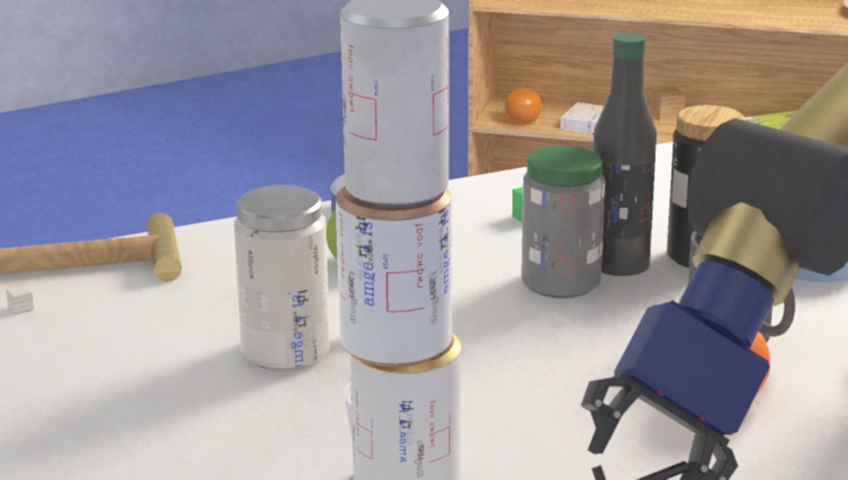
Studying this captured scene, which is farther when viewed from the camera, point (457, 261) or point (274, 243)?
point (457, 261)

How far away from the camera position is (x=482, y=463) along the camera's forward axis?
1.34 metres

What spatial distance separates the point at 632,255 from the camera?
64.94 inches

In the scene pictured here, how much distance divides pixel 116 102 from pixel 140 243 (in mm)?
2627

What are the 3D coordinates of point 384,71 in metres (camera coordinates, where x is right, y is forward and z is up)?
(-0.024, 1.030, 0.101)

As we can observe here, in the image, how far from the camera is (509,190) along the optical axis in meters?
1.86

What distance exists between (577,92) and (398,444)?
239.6cm

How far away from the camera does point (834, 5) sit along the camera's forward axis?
10.577 ft

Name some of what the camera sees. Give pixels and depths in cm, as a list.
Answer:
- can (407, 419): 112.6 cm
- jar (562, 221): 157.5 cm

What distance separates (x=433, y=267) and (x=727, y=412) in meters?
0.23

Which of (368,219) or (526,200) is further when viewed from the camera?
(526,200)

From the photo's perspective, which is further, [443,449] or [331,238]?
[331,238]

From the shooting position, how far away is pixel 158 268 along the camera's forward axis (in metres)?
1.65

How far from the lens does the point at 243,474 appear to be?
52.41 inches

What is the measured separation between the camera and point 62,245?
167.0 centimetres

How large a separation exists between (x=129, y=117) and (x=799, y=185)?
315.5 centimetres

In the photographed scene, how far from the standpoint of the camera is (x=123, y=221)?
355.8 centimetres

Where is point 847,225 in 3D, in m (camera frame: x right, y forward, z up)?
(0.292, 1.182, 0.010)
